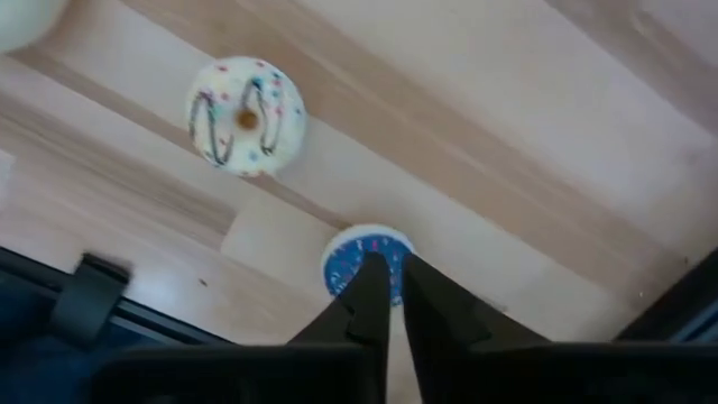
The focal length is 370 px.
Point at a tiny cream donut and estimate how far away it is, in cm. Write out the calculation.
Location: (245, 106)
Edge pixels: (187, 116), (305, 116)
Apparent size = 305 − 187 = 118 px
Physical size ≈ 4.6 cm
Depth = focal length × physical size ÷ apparent size = 370 × 4.6 ÷ 118 = 14.4 cm
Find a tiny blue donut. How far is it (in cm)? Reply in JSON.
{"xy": [362, 239], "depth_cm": 17.2}
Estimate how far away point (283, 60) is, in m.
0.15
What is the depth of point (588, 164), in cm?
17.8
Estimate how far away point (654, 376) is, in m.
0.04
